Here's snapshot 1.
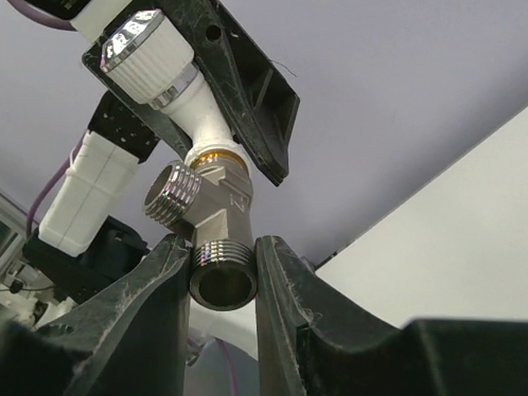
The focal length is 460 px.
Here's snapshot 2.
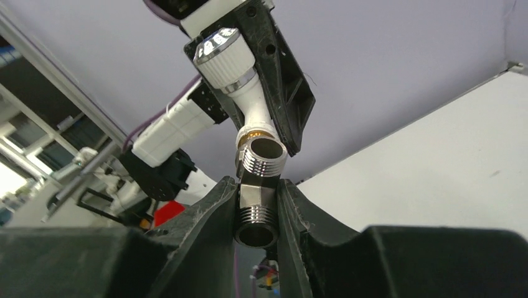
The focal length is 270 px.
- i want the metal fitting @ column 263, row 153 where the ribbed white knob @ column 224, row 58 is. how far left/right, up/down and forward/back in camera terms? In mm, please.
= left 25; up 61; forward 45
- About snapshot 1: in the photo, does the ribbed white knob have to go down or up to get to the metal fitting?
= down
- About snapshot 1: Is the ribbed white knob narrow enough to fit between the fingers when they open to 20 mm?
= No
